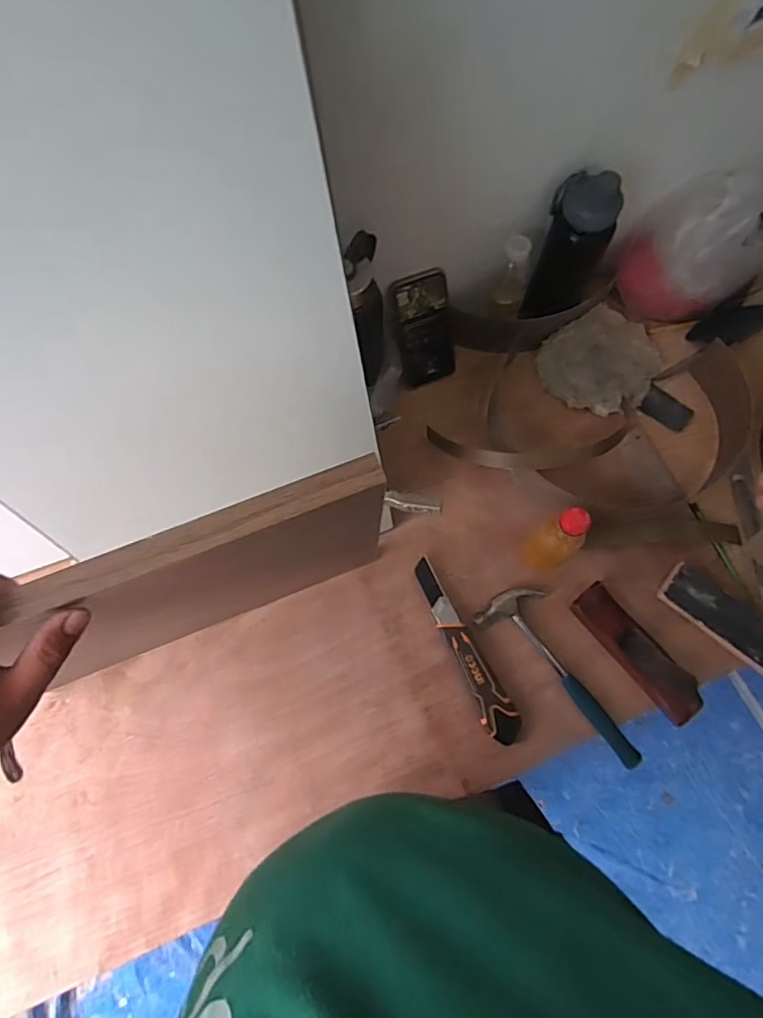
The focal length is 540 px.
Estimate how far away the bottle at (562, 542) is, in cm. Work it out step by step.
Opposite edges: (528, 566), (589, 513)
Physical size across the line of sight ~ 10.1 cm
Size in the image = sqrt((589 - 528)**2 + (566 - 513)**2) = 81 px
Depth = focal length * physical size / size in the image = 540 * 10.1 / 81 = 67.3 cm
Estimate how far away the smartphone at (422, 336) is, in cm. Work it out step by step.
Opposite edges: (415, 274), (432, 383)
Physical size across the line of sight ~ 16.1 cm
Size in the image = sqrt((432 - 415)**2 + (383 - 274)**2) = 110 px
Depth = focal length * physical size / size in the image = 540 * 16.1 / 110 = 79.0 cm
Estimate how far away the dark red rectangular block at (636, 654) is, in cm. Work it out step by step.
Opposite edges: (582, 592), (696, 714)
Physical size across the line of sight ~ 21.7 cm
Size in the image = sqrt((696 - 582)**2 + (714 - 592)**2) = 167 px
Depth = focal length * physical size / size in the image = 540 * 21.7 / 167 = 70.2 cm
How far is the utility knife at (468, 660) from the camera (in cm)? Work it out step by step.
Opposite edges: (414, 569), (514, 744)
Physical size across the line of sight ~ 26.7 cm
Size in the image = sqrt((514 - 414)**2 + (744 - 569)**2) = 202 px
Depth = focal length * physical size / size in the image = 540 * 26.7 / 202 = 71.4 cm
